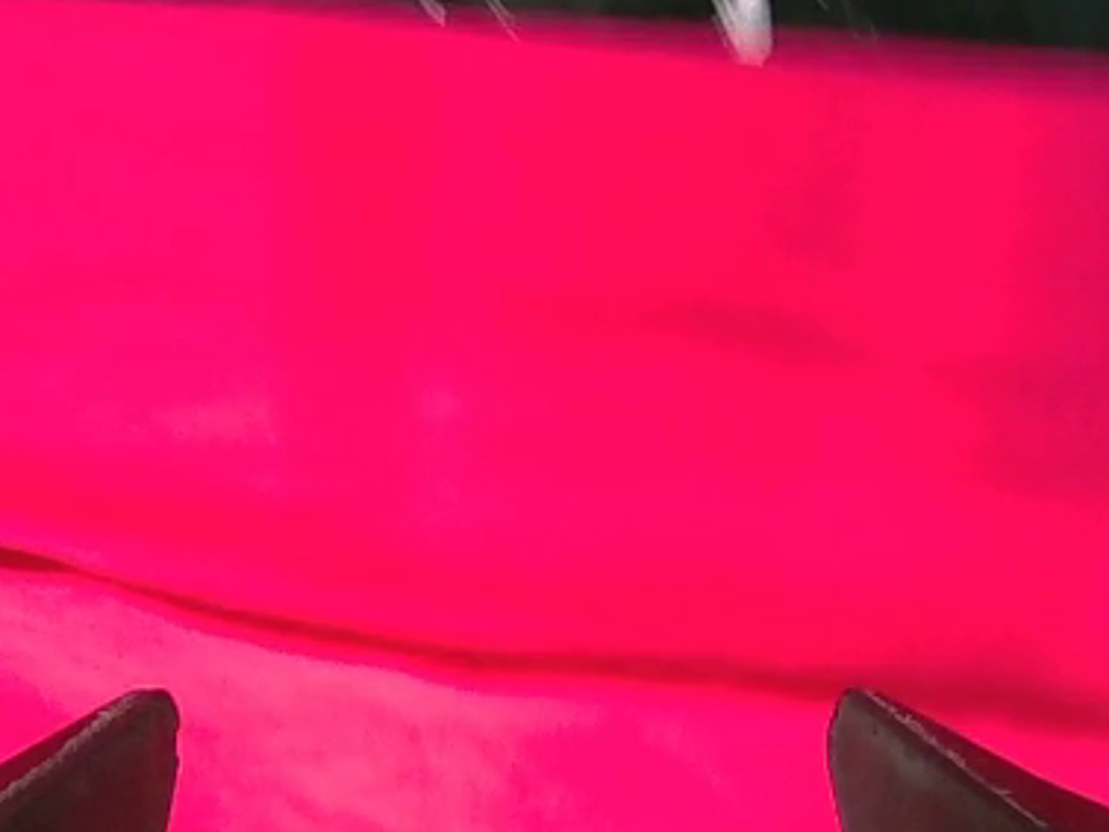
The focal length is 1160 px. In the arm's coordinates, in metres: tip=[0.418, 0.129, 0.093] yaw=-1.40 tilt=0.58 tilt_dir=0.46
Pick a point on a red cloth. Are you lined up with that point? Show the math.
Red cloth: at (504, 416)
Where the gripper would land: (577, 548)
Error right in the image: about -0.014 m
Error up in the image: about 0.026 m
Image right, in the arm's axes = (cos(yaw), sin(yaw)) = (cos(-1.40), sin(-1.40)) = (0.170, -0.985)
Image up, in the arm's axes = (-sin(yaw), cos(yaw)) = (0.985, 0.170)
Move = error right * image right + error up * image up = -0.014 * (0.170, -0.985) + 0.026 * (0.985, 0.170) = (0.023, 0.018) m
New position = tip + move = (0.418, 0.129) + (0.023, 0.018) = (0.441, 0.147) m
Length of the move = sqrt(0.023^2 + 0.018^2) = 0.029 m
Lined up (within 0.02 m)? 0.029 >= 0.02, so no
